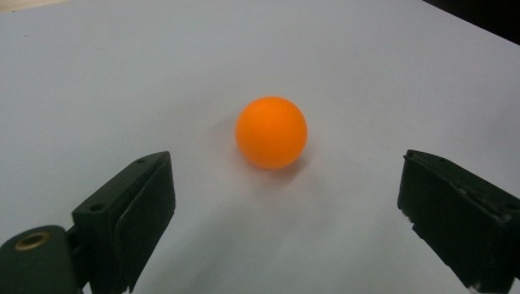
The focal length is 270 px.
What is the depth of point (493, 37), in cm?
30.6
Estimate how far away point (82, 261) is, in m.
0.060
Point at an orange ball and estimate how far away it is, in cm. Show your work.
Location: (271, 125)
Edge pixels: (236, 132), (307, 132)
Apparent span = 307 - 236 = 71 px
True span ≈ 3.6 cm
Distance from the camera = focal length × true span / apparent span = 270 × 3.6 / 71 = 13.7 cm
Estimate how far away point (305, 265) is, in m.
0.125
